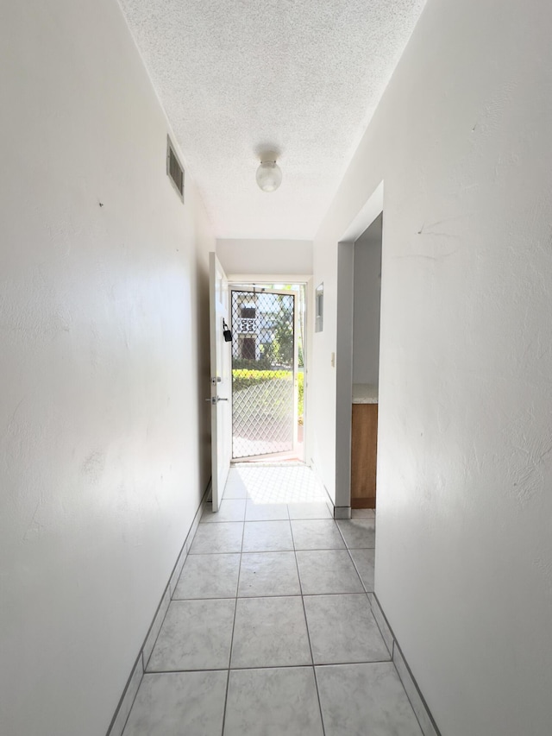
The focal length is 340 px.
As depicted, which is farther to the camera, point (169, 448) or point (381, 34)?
point (169, 448)

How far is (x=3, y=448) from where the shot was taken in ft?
2.03

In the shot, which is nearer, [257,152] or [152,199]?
[152,199]

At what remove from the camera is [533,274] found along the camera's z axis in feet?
2.16

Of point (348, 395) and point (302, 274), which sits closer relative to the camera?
point (348, 395)

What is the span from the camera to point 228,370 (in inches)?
130

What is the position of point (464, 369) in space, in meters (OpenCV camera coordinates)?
(0.49, 0.00, 0.89)

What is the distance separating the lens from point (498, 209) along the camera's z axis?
2.46ft

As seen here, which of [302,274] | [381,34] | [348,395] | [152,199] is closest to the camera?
[381,34]

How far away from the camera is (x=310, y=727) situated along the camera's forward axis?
3.75 ft

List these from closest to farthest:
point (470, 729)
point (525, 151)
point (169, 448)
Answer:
1. point (525, 151)
2. point (470, 729)
3. point (169, 448)

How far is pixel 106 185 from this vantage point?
3.32ft

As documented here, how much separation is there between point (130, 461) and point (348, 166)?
6.50 ft

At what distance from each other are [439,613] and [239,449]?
122 inches

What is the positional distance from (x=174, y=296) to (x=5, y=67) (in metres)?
1.25

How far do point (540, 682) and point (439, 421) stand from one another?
0.57 metres

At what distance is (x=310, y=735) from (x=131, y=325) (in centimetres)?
149

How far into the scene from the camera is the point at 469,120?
85 cm

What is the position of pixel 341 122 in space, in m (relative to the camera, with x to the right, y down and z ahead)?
(0.32, -1.19, 1.66)

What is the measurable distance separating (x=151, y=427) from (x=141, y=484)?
231 millimetres

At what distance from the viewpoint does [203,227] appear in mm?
2701

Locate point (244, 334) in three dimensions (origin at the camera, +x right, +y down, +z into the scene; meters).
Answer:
(-0.35, -0.37, 3.81)

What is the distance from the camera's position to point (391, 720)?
1160 millimetres
